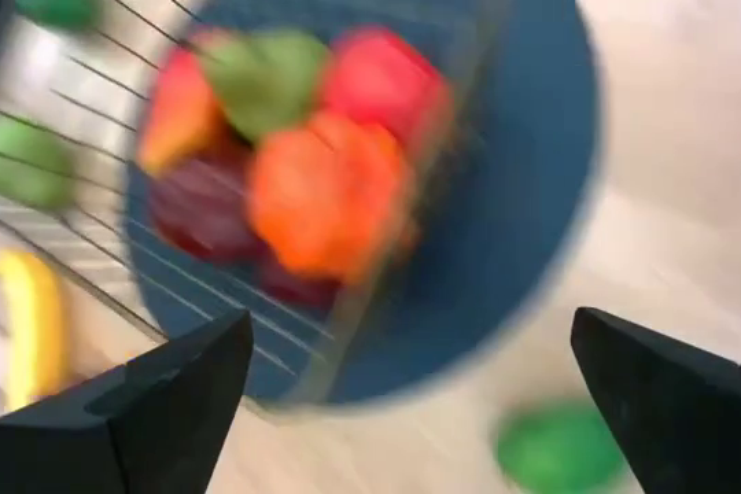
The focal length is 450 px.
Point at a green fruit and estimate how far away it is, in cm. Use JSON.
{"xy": [32, 177], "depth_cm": 38.5}
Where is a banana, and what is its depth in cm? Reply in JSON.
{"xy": [32, 288], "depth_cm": 37.7}
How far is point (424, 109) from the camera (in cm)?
22.9
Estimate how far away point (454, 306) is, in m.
0.274
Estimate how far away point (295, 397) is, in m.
0.303
